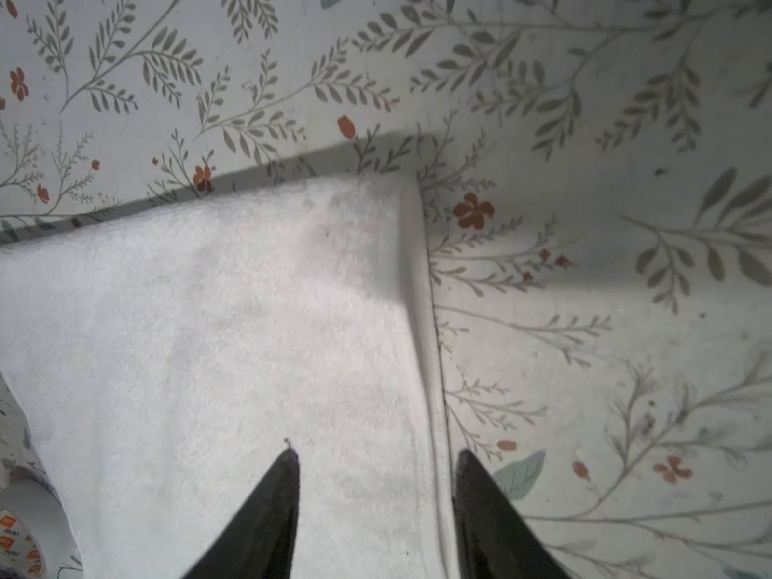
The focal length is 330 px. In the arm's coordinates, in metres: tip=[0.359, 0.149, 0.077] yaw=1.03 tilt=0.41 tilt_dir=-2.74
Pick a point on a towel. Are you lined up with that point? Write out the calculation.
Towel: at (193, 332)
Where the gripper would land: (419, 367)
Error right in the image ≈ -0.138 m
Error up in the image ≈ -0.002 m
Image right, in the arm's axes = (cos(yaw), sin(yaw)) = (cos(1.03), sin(1.03)) = (0.515, 0.857)
Image up, in the arm's axes = (-sin(yaw), cos(yaw)) = (-0.857, 0.515)
Move = error right * image right + error up * image up = -0.138 * (0.515, 0.857) + (-0.002) * (-0.857, 0.515) = (-0.069, -0.119) m
Goal = tip + move = (0.359, 0.149) + (-0.069, -0.119) = (0.290, 0.030) m
Length of the move = sqrt((-0.069)^2 + (-0.119)^2) = 0.138 m
Lined up (within 0.02 m)? 0.138 >= 0.02, so no
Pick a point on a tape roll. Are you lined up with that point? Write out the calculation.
Tape roll: at (29, 525)
Where the gripper would land: (419, 367)
Error right in the image ≈ -0.349 m
Error up in the image ≈ -0.199 m
Image right, in the arm's axes = (cos(yaw), sin(yaw)) = (cos(1.03), sin(1.03)) = (0.515, 0.857)
Image up, in the arm's axes = (-sin(yaw), cos(yaw)) = (-0.857, 0.515)
Move = error right * image right + error up * image up = -0.349 * (0.515, 0.857) + (-0.199) * (-0.857, 0.515) = (-0.009, -0.402) m
Goal = tip + move = (0.359, 0.149) + (-0.009, -0.402) = (0.350, -0.253) m
Length of the move = sqrt((-0.009)^2 + (-0.402)^2) = 0.402 m
Lined up (within 0.02 m)? 0.402 >= 0.02, so no
